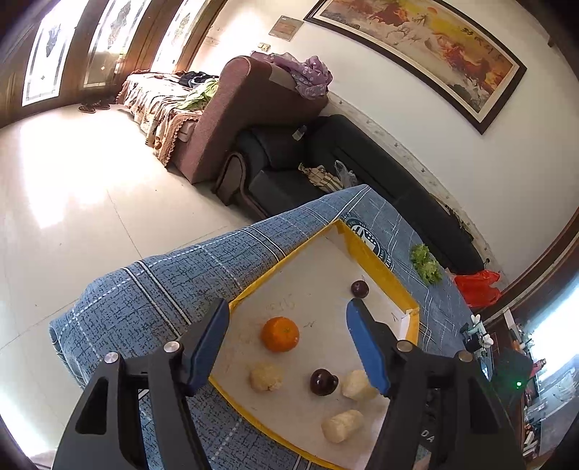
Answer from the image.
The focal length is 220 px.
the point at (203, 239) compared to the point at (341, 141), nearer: The point at (203, 239).
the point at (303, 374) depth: 20.1 cm.
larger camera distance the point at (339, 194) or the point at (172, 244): The point at (172, 244).
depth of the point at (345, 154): 150.6 cm.
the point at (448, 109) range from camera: 116.4 cm.
